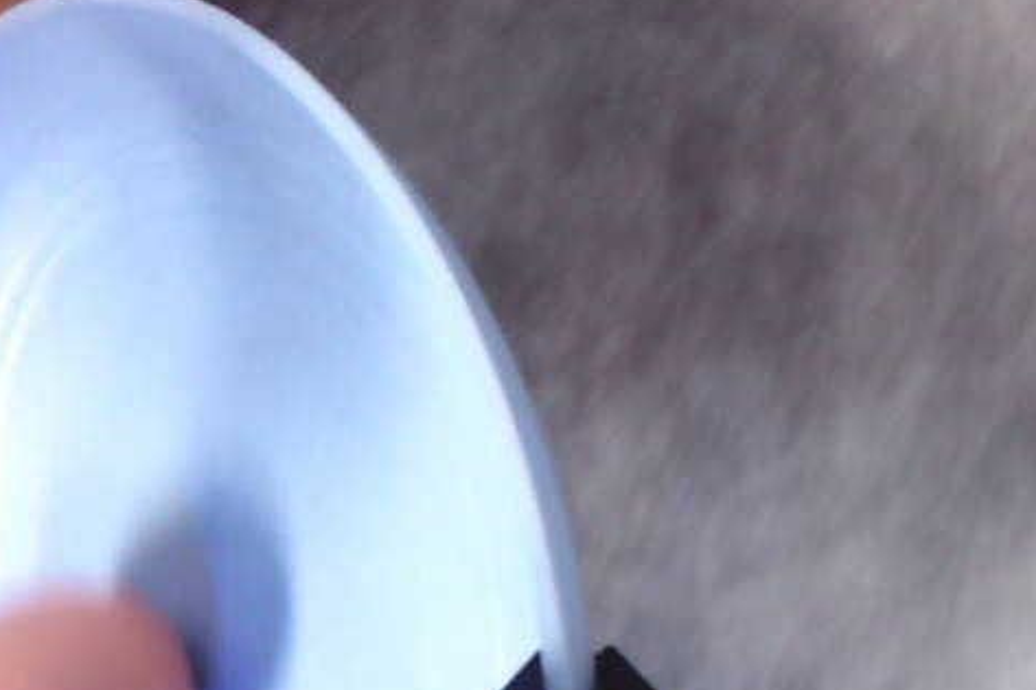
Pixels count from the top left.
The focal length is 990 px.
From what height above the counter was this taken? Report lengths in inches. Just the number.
6.7
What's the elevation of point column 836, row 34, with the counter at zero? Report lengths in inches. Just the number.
0.0
